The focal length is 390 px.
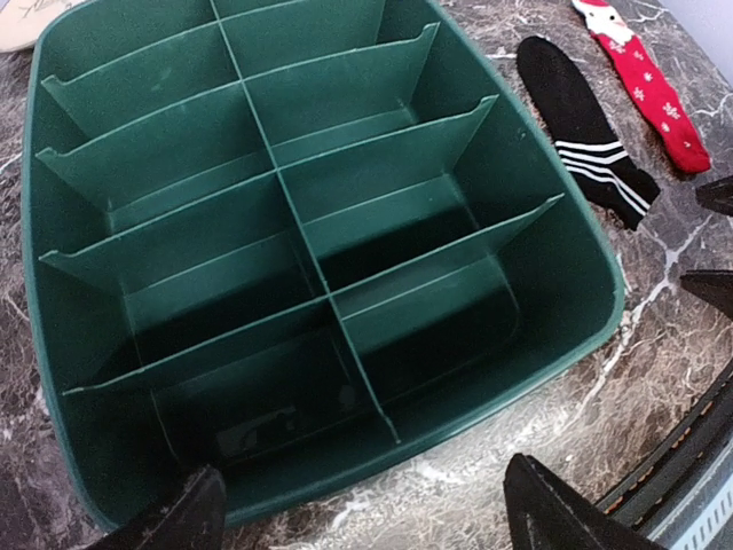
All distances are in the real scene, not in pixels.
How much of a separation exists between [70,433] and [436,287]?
195 mm

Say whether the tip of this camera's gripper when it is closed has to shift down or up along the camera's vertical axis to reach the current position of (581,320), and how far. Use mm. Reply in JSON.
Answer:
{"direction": "up", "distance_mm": 34}

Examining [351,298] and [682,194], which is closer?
[351,298]

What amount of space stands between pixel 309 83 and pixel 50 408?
0.656 ft

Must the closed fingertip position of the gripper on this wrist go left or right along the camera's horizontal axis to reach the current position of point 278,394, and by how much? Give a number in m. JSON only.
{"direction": "left", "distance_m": 0.043}

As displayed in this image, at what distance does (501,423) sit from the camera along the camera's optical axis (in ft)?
0.67

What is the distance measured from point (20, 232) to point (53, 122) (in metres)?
0.10

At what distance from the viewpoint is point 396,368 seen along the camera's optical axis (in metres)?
0.21

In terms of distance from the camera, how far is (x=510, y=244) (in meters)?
0.21

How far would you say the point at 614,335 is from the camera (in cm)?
22.6

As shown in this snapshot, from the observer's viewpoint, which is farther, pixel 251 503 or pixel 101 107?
pixel 101 107

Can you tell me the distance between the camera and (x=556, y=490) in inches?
2.69

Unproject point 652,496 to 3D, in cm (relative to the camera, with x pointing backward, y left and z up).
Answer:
(-19.3, -21.0, -15.6)

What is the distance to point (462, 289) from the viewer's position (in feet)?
0.73

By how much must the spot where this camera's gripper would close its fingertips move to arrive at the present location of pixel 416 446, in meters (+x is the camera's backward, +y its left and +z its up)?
(-0.030, -0.017, -0.003)

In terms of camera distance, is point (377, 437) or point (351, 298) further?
point (351, 298)

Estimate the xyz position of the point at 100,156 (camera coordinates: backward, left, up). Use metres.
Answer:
(-0.171, 0.136, 0.064)

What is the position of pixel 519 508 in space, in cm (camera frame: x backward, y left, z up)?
(-8.3, -4.2, -6.0)

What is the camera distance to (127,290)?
20.0 cm

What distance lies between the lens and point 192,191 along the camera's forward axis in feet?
0.75

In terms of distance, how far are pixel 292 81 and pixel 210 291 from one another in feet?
0.41

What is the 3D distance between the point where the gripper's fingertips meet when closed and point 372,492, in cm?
11.4

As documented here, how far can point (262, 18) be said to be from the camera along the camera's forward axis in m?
0.20

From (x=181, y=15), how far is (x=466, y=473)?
1.142ft

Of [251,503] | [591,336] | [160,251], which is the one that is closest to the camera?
[251,503]

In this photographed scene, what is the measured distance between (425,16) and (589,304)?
18.0 centimetres

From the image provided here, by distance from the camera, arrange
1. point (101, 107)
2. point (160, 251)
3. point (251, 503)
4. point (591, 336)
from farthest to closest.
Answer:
1. point (101, 107)
2. point (160, 251)
3. point (591, 336)
4. point (251, 503)
